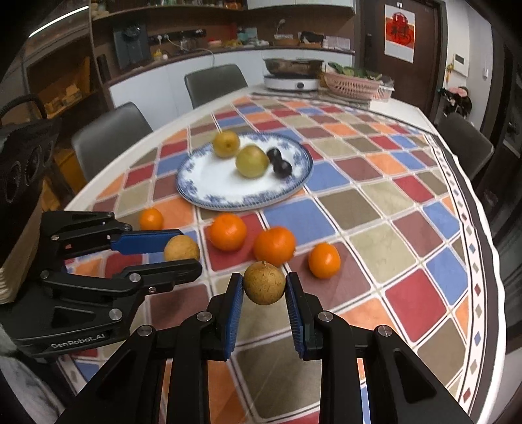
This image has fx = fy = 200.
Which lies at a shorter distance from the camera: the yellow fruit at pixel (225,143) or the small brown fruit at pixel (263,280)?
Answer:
The small brown fruit
